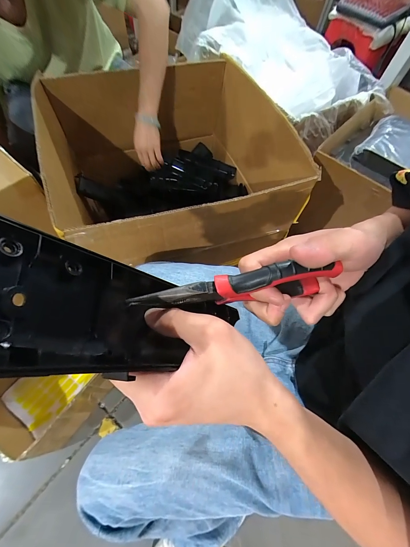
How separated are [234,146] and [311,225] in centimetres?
39.1

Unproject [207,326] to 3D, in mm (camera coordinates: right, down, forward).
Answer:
(2, 34, 158)

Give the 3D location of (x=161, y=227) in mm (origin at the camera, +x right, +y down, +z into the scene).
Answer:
(-82, -86, 467)

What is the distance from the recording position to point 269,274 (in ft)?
0.578

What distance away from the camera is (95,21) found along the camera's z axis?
657 mm

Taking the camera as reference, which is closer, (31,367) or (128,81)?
(31,367)

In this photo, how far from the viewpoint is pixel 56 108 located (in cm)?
66.6

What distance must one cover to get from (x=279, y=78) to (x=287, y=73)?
0.093 feet

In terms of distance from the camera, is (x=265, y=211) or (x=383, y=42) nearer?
(x=265, y=211)

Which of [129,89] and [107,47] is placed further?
[107,47]

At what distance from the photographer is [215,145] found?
0.971 metres

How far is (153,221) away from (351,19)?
144.3 cm

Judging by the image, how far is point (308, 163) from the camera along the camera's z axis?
530mm

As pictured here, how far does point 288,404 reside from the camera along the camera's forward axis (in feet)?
0.549

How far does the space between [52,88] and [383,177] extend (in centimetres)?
91.6

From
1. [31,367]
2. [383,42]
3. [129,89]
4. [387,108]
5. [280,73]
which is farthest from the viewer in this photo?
[383,42]

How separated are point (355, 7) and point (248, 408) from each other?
1644mm

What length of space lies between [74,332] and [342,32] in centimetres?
168.0

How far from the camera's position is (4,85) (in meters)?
0.734

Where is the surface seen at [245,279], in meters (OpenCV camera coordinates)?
(0.029, 0.005, 0.178)

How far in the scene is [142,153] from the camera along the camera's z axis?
0.703 metres

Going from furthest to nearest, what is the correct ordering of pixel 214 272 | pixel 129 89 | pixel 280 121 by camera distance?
1. pixel 129 89
2. pixel 280 121
3. pixel 214 272

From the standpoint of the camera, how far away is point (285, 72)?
0.849 metres
